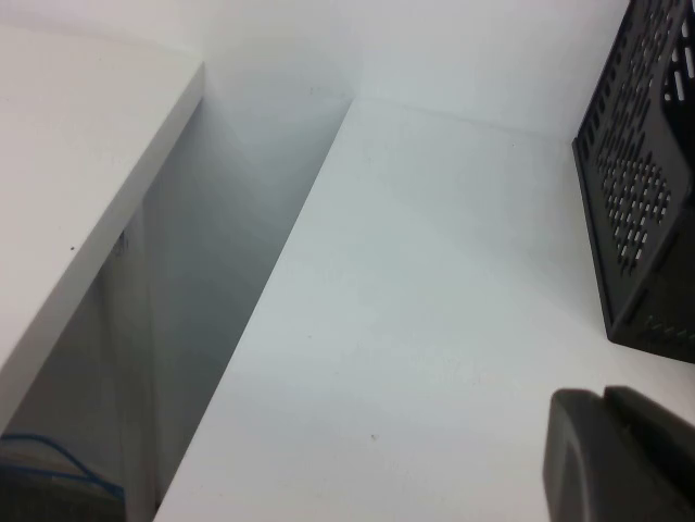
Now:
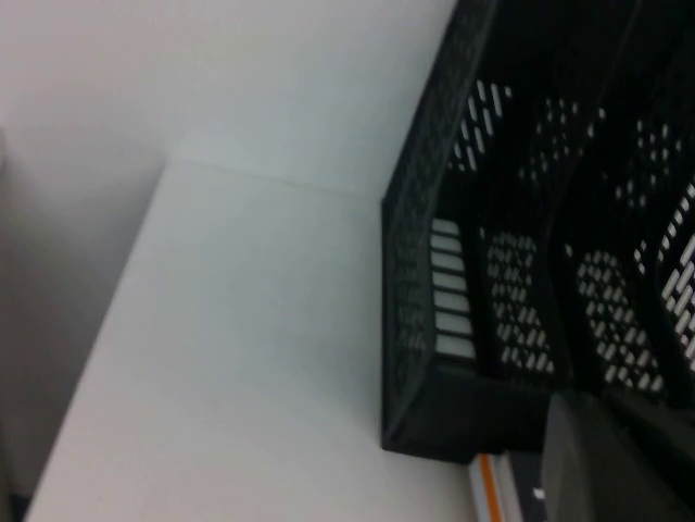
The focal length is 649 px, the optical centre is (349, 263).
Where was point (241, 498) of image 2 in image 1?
[453, 360]
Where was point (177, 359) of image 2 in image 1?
[373, 242]
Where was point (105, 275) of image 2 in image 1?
[281, 226]
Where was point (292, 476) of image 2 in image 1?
[507, 350]
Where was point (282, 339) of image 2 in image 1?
[481, 240]
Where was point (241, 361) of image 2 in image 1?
[439, 251]
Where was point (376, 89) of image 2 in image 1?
[580, 2]
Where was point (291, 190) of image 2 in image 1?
[476, 128]
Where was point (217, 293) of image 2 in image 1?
[409, 198]
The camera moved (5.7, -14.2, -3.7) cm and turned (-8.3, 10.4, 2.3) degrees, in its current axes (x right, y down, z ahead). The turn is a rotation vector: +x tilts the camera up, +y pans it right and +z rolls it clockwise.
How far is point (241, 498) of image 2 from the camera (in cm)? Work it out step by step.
Same point in image 1: (453, 360)
Lens distortion: small
With the camera's turn undone = (453, 360) rotated by (8.3, -10.4, -2.3) degrees = (336, 263)
Parallax in y = 263 - 498 = -235 px
Pixels from centre = 263 - 263 = 0 px
Depth = (focal length * move down - pixels from centre * move ahead) / parallax = (649 * (-14.2) - 0 * (-3.7)) / (-235) = (-9215.8 - 0) / (-235) = -9215.8 / (-235) = 39.2 cm
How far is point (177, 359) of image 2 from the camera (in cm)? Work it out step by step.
Same point in image 1: (373, 242)
Lens distortion: small
With the camera's turn undone = (373, 242) rotated by (8.3, -10.4, -2.3) degrees = (251, 147)
Parallax in y = 147 - 359 = -212 px
Pixels from centre = 147 - 263 = -116 px
Depth = (focal length * move down - pixels from centre * move ahead) / parallax = (649 * (-14.2) - (-116) * (-3.7)) / (-212) = (-9215.8 - 429.2) / (-212) = -9645 / (-212) = 45.5 cm
